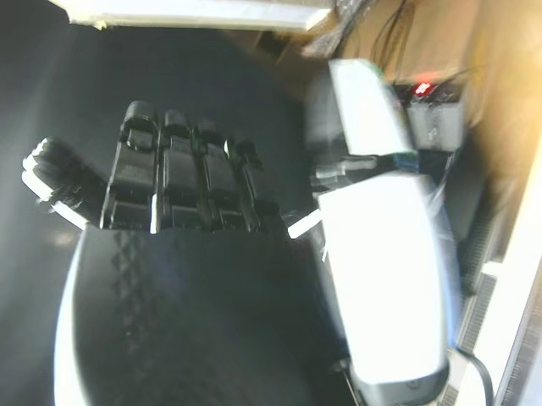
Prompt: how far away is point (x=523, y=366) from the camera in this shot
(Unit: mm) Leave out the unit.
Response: 374

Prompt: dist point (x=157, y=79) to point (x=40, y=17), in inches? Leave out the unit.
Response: 7.8

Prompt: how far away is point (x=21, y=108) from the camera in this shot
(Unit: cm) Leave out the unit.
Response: 41.7

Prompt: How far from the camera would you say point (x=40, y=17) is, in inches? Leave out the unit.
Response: 15.6

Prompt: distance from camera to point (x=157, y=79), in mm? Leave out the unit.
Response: 528

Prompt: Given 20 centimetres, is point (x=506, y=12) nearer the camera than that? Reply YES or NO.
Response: NO.

